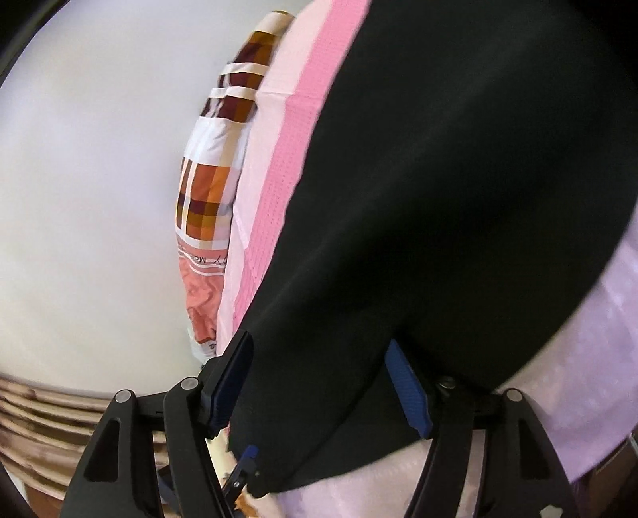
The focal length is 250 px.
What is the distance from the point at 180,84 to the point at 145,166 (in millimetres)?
227

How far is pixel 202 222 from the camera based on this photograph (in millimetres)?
492

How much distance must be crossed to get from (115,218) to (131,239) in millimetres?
85

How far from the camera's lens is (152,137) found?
0.438 metres

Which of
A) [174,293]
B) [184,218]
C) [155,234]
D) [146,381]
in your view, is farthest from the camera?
[146,381]

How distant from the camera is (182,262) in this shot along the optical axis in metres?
0.604

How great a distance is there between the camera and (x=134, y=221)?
1.781 feet

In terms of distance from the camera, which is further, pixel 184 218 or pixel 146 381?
pixel 146 381

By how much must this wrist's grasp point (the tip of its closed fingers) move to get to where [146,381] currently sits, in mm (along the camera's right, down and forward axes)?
(-879, 535, 807)

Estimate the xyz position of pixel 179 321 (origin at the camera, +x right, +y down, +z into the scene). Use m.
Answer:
(-0.526, 0.195, 0.817)

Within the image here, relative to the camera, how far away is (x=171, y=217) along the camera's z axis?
0.590m

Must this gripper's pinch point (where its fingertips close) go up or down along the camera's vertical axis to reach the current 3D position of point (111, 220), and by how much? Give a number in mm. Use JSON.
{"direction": "up", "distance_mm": 178}

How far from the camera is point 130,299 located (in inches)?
26.50

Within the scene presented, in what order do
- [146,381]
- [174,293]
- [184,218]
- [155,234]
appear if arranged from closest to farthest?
[184,218] < [155,234] < [174,293] < [146,381]

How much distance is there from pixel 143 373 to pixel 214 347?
584 millimetres

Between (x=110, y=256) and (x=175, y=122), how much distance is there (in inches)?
17.57

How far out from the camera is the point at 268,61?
1.101 feet

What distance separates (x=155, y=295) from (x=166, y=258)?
0.531 ft

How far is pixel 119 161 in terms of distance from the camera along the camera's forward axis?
427mm

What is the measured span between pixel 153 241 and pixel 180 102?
0.400 metres

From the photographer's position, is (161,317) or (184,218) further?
(161,317)

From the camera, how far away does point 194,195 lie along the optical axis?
0.465m

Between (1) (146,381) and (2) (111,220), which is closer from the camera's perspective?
(2) (111,220)

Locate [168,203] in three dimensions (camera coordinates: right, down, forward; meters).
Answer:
(-0.404, -0.184, 0.564)

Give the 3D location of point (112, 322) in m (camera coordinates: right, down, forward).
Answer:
(-0.783, 0.198, 0.678)

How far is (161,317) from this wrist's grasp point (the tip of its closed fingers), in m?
0.878
